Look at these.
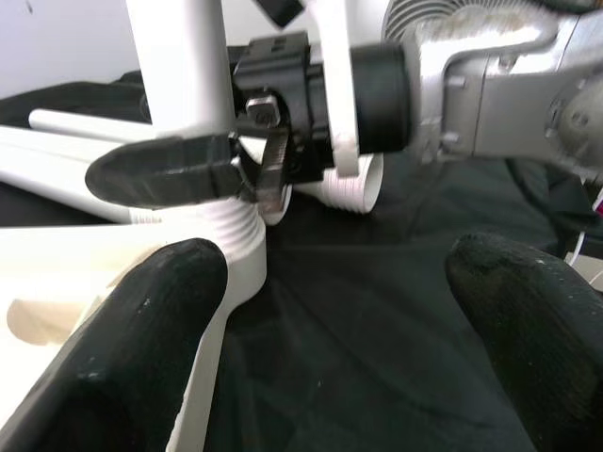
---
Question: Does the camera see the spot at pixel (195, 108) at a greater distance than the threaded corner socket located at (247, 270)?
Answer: No.

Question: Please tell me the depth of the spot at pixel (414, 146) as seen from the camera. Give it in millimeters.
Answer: Approximately 146 millimetres.

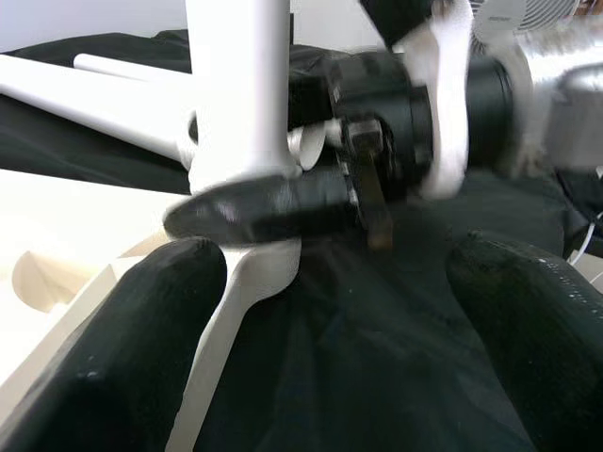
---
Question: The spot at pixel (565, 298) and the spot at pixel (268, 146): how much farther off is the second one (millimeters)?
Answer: Approximately 100 millimetres.

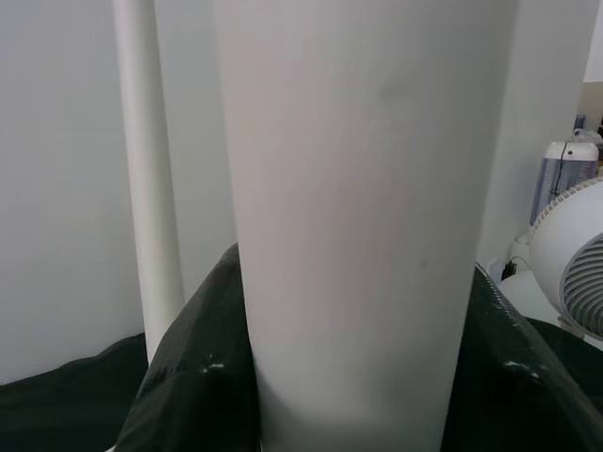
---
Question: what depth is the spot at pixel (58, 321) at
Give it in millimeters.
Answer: Approximately 447 millimetres.

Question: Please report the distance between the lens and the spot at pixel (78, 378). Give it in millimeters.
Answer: Approximately 470 millimetres.

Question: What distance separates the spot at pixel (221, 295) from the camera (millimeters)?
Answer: Approximately 66 millimetres.

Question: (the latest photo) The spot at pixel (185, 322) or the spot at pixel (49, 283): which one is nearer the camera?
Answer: The spot at pixel (185, 322).

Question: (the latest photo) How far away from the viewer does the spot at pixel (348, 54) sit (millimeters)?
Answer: Approximately 54 millimetres.

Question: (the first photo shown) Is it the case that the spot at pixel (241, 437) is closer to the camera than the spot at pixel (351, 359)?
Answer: Yes.

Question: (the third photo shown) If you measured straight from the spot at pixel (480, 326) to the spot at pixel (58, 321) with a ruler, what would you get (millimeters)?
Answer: Approximately 510 millimetres.

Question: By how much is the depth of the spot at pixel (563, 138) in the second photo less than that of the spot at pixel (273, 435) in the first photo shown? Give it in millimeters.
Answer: 33 millimetres.

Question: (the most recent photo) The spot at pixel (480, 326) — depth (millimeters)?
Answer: Approximately 60 millimetres.

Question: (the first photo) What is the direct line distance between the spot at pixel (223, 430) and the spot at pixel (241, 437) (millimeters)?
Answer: Approximately 9 millimetres.

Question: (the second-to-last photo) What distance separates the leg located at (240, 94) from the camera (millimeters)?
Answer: Approximately 153 millimetres.

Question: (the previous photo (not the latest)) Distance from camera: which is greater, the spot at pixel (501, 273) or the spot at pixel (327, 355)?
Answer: The spot at pixel (327, 355).

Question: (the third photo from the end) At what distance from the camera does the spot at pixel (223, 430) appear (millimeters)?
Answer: Approximately 167 millimetres.

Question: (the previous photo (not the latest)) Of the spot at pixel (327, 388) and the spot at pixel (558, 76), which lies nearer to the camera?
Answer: The spot at pixel (558, 76).

